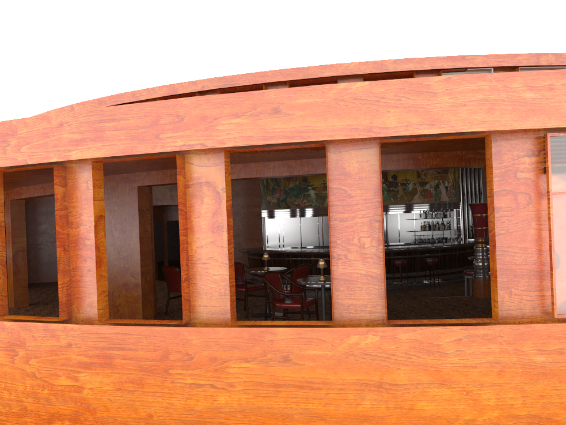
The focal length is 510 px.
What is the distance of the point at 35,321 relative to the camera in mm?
4979

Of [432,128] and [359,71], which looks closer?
[432,128]

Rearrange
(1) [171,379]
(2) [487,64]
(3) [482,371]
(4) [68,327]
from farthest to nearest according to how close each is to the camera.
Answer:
(2) [487,64] → (4) [68,327] → (1) [171,379] → (3) [482,371]

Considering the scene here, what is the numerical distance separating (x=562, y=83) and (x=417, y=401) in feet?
8.61

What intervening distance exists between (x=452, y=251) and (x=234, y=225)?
6.44 m

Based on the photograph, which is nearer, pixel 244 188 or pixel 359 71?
pixel 359 71

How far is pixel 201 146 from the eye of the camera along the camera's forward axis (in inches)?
165

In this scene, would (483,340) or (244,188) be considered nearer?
(483,340)

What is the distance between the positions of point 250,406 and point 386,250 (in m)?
9.25

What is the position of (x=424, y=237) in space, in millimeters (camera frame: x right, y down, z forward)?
(4515, 790, 16289)

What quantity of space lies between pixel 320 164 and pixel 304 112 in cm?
269

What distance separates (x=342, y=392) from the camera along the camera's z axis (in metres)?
3.96

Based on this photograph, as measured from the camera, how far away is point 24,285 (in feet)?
32.1

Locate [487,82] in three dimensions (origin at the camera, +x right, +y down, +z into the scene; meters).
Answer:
(1.54, -0.98, 3.87)

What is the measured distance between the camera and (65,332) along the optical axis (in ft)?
15.0

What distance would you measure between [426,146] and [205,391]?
3.70 metres

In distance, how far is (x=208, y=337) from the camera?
164 inches

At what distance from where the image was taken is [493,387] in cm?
384

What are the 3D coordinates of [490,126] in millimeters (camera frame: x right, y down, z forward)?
(1562, -650, 3865)

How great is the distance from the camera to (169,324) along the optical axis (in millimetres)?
4499

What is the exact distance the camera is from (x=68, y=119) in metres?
4.56

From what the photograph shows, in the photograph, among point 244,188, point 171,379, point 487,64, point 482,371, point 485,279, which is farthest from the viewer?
point 244,188

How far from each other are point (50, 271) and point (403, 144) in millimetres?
11850
